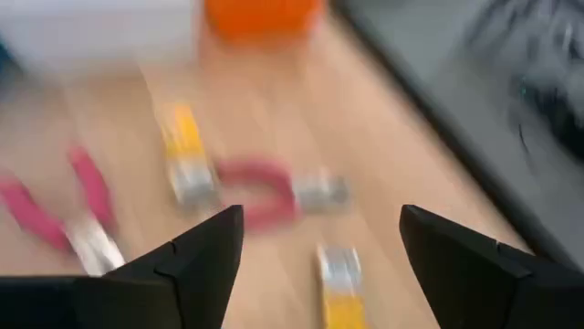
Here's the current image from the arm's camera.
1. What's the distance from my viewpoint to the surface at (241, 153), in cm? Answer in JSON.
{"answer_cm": 28.4}
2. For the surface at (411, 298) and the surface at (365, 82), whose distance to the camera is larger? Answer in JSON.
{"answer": "surface at (365, 82)"}
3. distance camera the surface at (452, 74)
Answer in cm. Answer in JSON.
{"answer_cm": 184.8}
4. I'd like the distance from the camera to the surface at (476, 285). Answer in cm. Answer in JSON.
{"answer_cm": 6.9}
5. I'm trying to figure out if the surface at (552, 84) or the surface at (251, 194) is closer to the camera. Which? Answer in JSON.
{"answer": "surface at (251, 194)"}
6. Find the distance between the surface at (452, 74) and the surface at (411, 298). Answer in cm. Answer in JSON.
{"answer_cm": 195.1}
